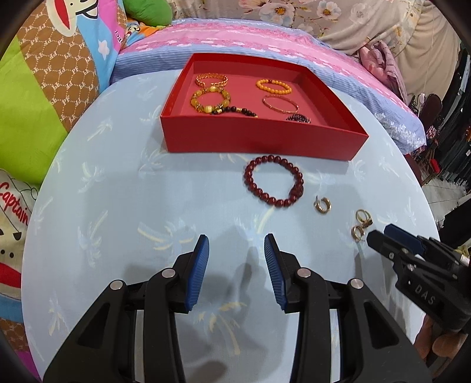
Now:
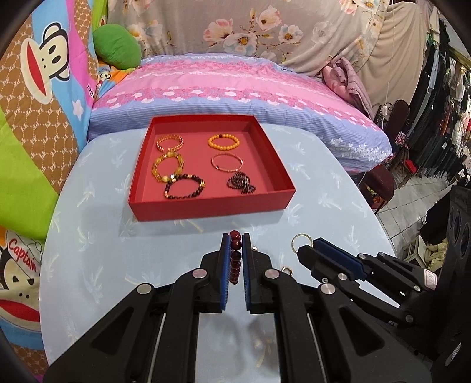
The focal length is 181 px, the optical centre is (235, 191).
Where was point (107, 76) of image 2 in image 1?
[136, 28]
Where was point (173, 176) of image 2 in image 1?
[218, 106]
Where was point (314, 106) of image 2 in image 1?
[357, 78]
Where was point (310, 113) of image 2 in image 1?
[356, 82]
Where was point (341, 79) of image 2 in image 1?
[379, 62]
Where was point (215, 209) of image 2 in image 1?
[277, 143]
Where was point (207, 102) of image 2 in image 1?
[252, 51]
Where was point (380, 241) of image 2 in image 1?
[429, 220]
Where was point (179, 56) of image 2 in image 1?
[212, 19]
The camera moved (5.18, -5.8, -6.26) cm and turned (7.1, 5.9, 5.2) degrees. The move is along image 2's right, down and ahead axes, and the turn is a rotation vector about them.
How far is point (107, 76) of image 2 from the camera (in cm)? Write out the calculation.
Same point in image 1: (136, 28)
Lens distortion: too large to triangulate
Depth ≈ 49.0 cm
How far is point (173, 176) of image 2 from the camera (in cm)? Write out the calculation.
Same point in image 1: (218, 106)
Lens distortion: too large to triangulate
Depth ≈ 30.7 cm
